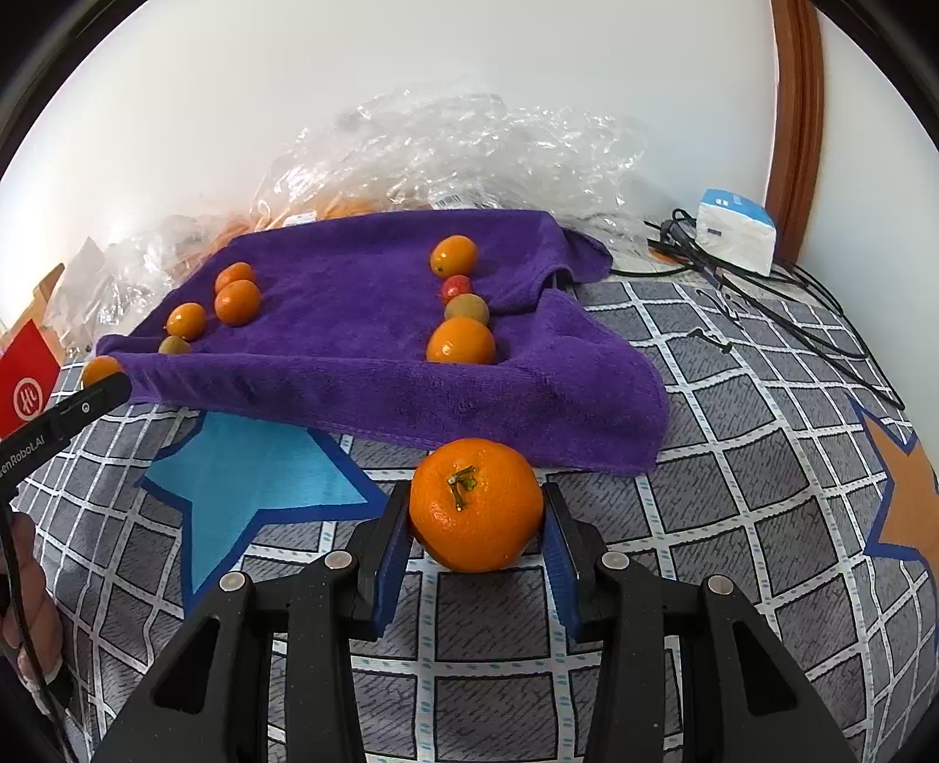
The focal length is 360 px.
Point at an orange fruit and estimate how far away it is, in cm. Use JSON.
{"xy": [477, 507], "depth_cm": 9.3}
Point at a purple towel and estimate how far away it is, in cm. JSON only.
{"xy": [585, 411], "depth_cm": 13.1}
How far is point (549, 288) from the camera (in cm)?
19.1
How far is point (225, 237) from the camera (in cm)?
32.5
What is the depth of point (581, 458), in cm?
14.0
